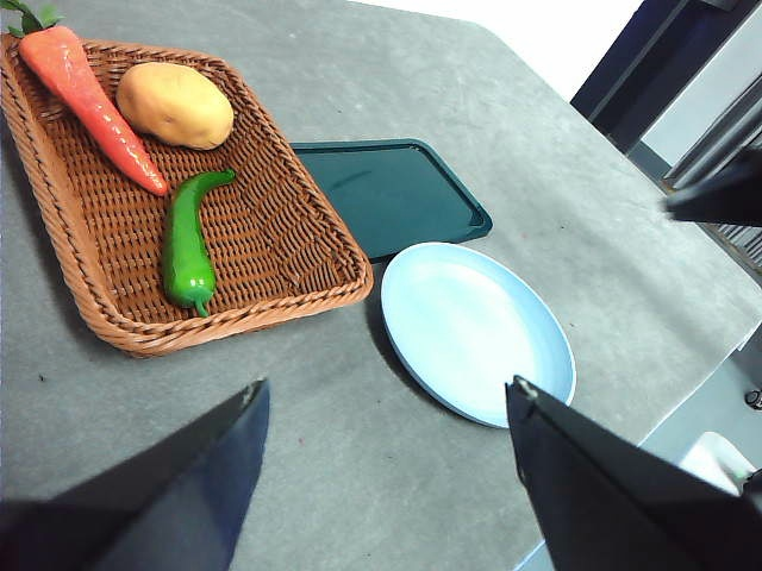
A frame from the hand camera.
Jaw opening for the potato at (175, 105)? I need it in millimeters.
About 64 mm across.

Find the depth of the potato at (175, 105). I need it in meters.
Looks like 0.431 m.

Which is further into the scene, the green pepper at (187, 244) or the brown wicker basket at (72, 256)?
I think the green pepper.

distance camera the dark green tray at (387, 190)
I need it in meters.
0.594 m, roughly.

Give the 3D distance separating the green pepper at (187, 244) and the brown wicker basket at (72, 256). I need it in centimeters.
approx 8.0 cm

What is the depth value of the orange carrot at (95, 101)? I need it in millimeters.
I'd say 394 mm.

